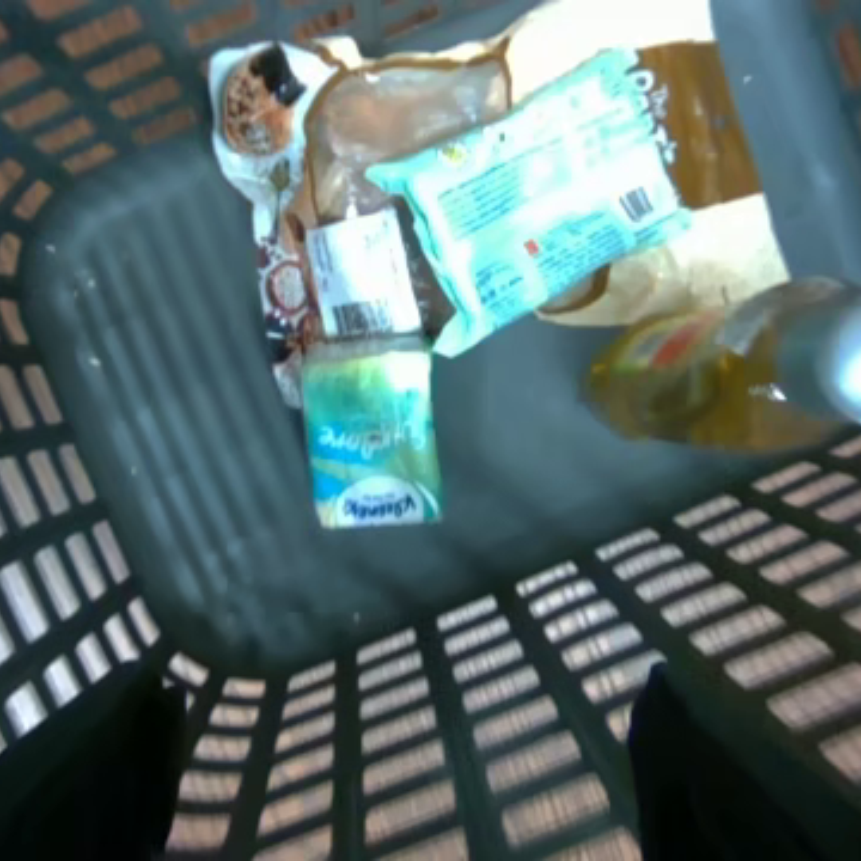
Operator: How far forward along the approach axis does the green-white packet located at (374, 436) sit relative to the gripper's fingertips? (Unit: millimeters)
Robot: Around 202 millimeters to go.
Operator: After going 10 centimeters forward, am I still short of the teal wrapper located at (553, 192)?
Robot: Yes.
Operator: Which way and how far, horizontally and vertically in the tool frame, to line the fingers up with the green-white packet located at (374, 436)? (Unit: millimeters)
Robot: It's 3 millimeters left and 63 millimeters down.
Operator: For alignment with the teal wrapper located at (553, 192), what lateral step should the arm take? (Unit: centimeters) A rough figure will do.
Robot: Should be 7 centimeters right.
